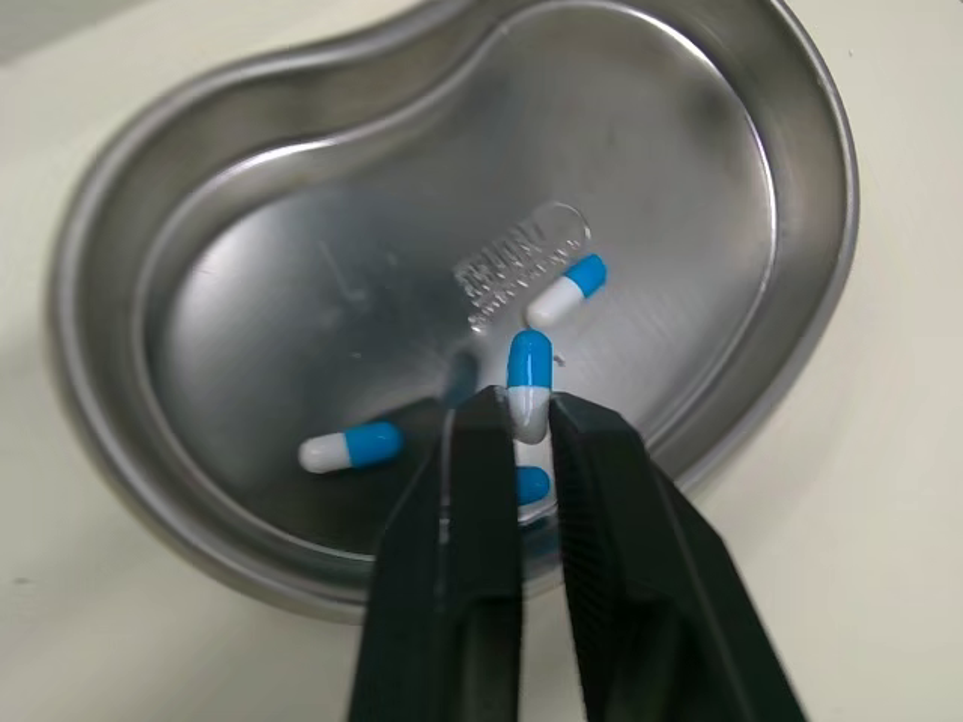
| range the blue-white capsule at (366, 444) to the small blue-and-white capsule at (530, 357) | 36 mm |
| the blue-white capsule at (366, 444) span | 20 mm |
